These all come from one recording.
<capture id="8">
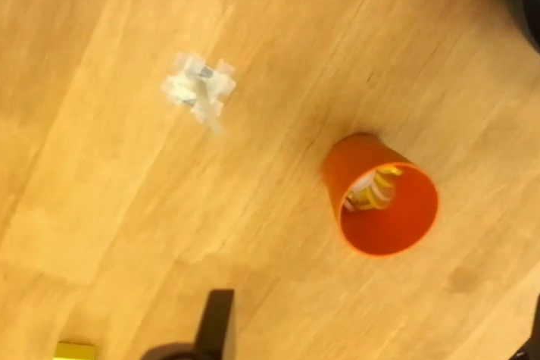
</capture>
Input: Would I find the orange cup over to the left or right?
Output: Right
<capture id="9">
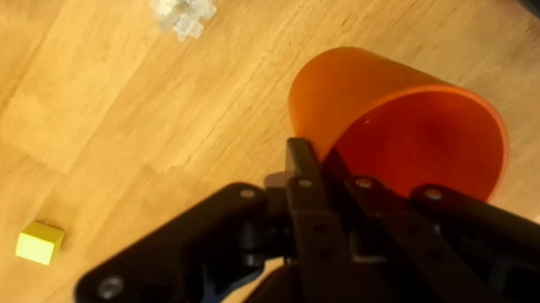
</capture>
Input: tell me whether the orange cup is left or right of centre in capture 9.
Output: Right
